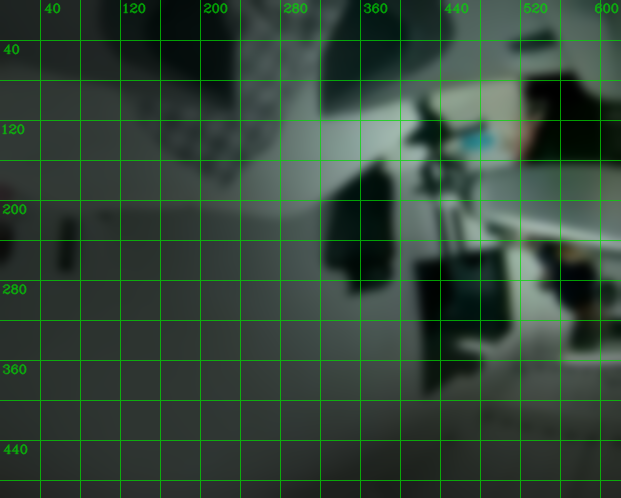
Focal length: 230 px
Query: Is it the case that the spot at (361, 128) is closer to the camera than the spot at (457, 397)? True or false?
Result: True.
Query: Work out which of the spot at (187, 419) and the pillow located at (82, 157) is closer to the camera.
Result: The pillow located at (82, 157).
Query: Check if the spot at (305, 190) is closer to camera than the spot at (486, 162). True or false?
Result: True.
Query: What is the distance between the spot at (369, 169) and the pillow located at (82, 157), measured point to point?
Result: 0.830 metres.
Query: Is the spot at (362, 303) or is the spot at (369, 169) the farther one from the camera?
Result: The spot at (362, 303).
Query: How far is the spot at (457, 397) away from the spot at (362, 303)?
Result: 1.637 metres.
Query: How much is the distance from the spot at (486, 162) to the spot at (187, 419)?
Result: 3.046 metres.
